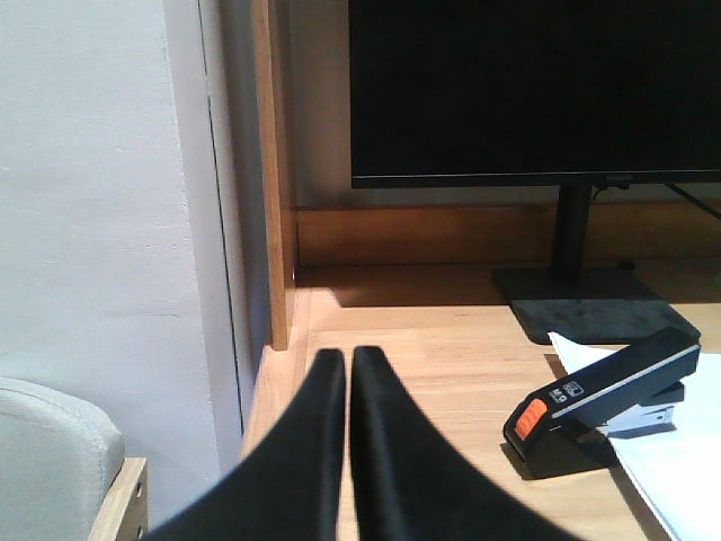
In terms of distance to the camera, which is greater: the wooden side panel @ (274,170) or the stapler @ (604,400)? Tell me briefly.
The wooden side panel, I'd say.

Does point (61,272) appear closer to the camera than point (320,44) in this picture?
yep

Could you work out the distance between the stapler @ (604,400) and the wooden side panel @ (274,170), in mm? Tell me briefly.
I'd say 325 millimeters.

please estimate depth for point (382,293)
Use mm. Tell me briefly.
675 millimeters from the camera.

